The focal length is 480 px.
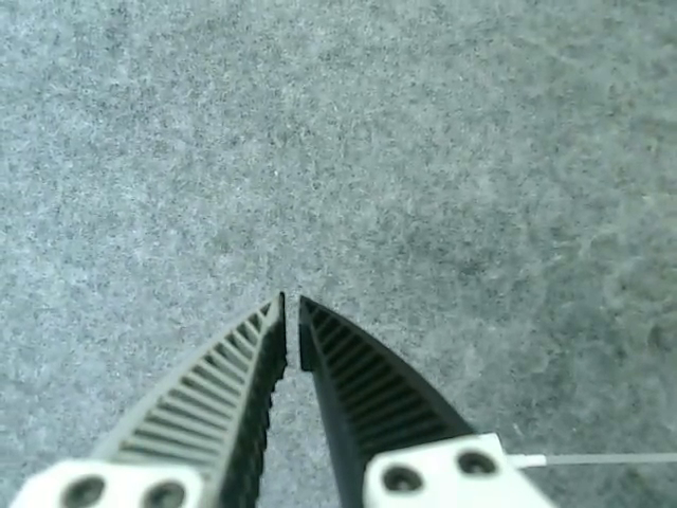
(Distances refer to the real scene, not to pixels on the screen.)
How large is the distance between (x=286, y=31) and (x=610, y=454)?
0.234m

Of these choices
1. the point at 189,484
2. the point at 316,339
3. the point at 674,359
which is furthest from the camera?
the point at 674,359

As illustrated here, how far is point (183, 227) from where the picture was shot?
219 millimetres

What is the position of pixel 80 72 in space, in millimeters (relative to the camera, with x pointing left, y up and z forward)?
(121, 86, 226)

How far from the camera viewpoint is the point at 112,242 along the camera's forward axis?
0.221 m

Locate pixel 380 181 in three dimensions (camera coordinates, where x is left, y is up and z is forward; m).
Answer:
(-0.019, 0.033, 0.214)

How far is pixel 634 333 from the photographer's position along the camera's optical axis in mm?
203

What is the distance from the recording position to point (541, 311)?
0.677ft

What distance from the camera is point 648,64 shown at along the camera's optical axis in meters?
0.209

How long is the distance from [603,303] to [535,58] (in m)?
0.111

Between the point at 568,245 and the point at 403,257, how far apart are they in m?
0.071

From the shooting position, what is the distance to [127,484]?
68mm

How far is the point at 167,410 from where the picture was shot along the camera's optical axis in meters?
0.089

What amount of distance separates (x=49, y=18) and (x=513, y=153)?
0.744ft

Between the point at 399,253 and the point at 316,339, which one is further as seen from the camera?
the point at 399,253

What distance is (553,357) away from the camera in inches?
8.08

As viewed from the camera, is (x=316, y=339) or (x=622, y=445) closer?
(x=316, y=339)

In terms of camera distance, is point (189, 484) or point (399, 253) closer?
point (189, 484)

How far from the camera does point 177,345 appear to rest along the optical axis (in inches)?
8.56

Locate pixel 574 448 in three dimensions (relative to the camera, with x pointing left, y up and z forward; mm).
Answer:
(-100, -82, 203)

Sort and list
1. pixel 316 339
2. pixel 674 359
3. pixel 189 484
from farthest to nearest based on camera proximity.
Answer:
pixel 674 359, pixel 316 339, pixel 189 484

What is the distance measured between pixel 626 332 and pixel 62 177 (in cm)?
26.1
